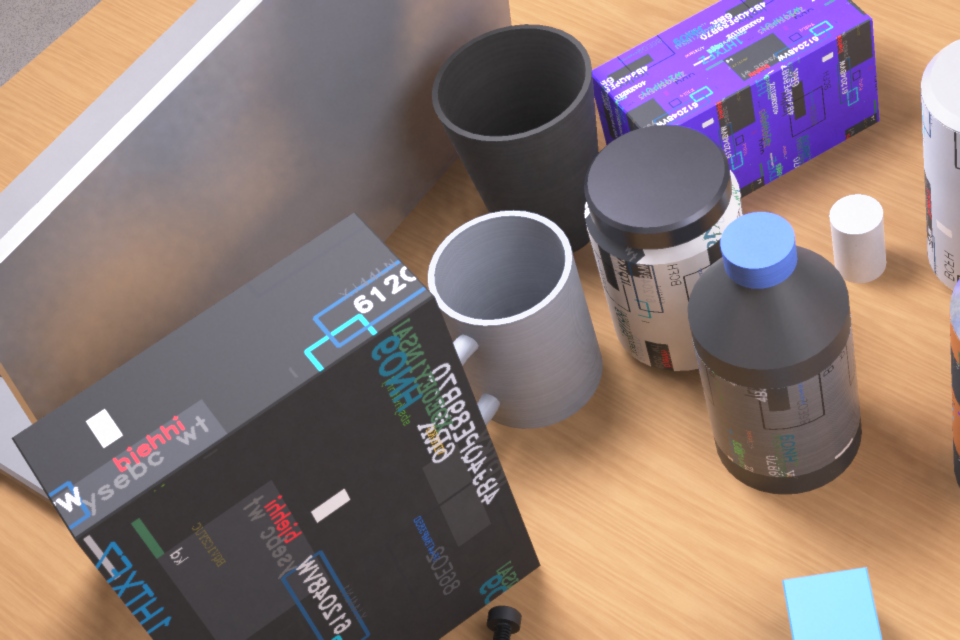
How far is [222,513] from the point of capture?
2.121 feet

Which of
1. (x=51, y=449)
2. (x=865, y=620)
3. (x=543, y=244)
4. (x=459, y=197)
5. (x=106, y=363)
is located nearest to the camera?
(x=51, y=449)

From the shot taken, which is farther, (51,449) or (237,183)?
(237,183)

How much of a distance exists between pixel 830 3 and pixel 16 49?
1919 millimetres

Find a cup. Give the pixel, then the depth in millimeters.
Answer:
(518, 100), 900 millimeters

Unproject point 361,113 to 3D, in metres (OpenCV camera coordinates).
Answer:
(-0.059, -0.103, 0.858)

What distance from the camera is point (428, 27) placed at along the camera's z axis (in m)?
0.874

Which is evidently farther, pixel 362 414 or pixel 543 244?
pixel 543 244

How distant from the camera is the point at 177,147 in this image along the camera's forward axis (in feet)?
2.439

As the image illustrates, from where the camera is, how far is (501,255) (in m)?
0.842

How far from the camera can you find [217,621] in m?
0.683

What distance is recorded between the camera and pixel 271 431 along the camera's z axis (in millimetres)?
635

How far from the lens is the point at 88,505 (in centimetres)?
61.7

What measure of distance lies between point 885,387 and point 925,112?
134 millimetres

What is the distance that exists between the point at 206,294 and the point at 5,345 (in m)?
0.129

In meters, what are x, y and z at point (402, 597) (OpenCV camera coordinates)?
(-0.033, 0.120, 0.746)

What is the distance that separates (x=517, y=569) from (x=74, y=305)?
230 mm

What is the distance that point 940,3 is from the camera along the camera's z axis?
959mm

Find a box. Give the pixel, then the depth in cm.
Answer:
(751, 82), 85.0 cm
